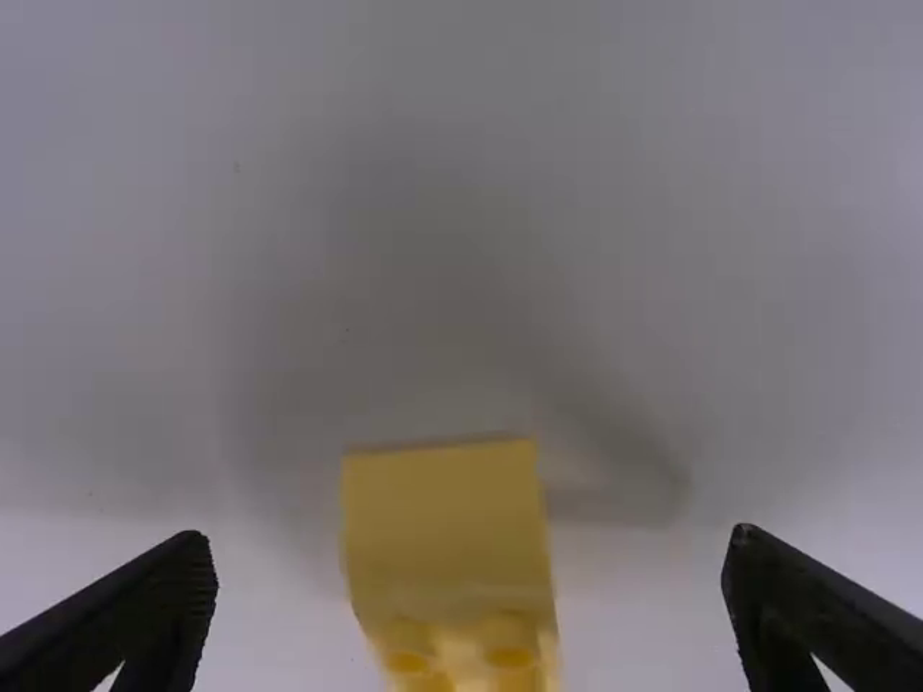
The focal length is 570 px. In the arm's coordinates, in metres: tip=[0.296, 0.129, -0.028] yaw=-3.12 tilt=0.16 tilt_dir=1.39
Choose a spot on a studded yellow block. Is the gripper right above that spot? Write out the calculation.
Studded yellow block: pixel (450, 534)
Spot straight below the gripper: (467, 560)
Gap right in the picture ≈ -0.003 m
Gap up in the picture ≈ 0.011 m
Picture right, in the arm's axes = (cos(yaw), sin(yaw)) = (cos(-3.12), sin(-3.12)) = (-1.000, -0.022)
Picture up, in the arm's axes = (-sin(yaw), cos(yaw)) = (0.022, -1.000)
Move = gap right × picture right + gap up × picture up = -0.003 × (-1.000, -0.022) + 0.011 × (0.022, -1.000) = (0.003, -0.011) m
Goal = tip + move = (0.296, 0.129) + (0.003, -0.011) = (0.299, 0.118) m
Length of the move = √(0.003² + (-0.011)²) = 0.011 m
Lined up (within 0.02 m)? 0.011 < 0.02, so yes
